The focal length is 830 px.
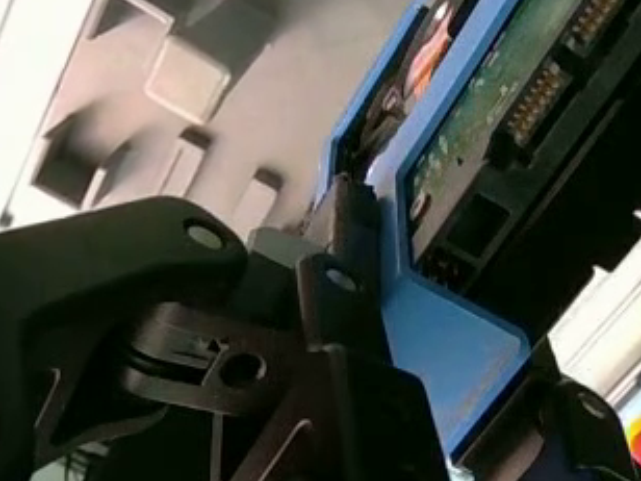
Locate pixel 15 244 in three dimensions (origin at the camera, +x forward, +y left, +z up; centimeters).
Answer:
(9.6, 3.4, -0.1)

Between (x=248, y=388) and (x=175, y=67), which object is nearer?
(x=248, y=388)

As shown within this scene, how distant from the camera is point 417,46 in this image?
22.0cm

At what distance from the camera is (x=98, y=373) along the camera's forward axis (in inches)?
4.19

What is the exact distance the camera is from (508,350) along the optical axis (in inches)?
5.14

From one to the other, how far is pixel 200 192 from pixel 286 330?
391 mm

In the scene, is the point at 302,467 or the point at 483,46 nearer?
the point at 302,467

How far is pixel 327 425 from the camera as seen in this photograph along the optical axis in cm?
8.9

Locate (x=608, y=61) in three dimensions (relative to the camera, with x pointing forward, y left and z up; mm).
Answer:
(118, -41, 25)

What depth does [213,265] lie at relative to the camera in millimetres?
110

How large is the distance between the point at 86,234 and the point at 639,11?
0.263ft

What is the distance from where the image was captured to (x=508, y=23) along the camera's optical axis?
0.147 m

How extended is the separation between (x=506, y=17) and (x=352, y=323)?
0.223 feet

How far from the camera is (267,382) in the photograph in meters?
0.113

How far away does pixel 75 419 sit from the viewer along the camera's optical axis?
0.335 ft

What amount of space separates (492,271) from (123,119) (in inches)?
15.25

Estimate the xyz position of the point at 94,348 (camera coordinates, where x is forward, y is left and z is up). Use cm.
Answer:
(10.5, 2.8, -1.4)

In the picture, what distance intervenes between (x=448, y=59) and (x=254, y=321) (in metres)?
0.078

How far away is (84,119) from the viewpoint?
0.490 m

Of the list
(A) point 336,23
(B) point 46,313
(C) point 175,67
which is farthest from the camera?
(A) point 336,23

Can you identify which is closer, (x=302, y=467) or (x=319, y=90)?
(x=302, y=467)

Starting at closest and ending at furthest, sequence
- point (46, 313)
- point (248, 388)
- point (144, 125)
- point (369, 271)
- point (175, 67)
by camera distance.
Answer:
point (46, 313)
point (248, 388)
point (369, 271)
point (175, 67)
point (144, 125)

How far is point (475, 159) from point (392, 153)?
0.137 feet
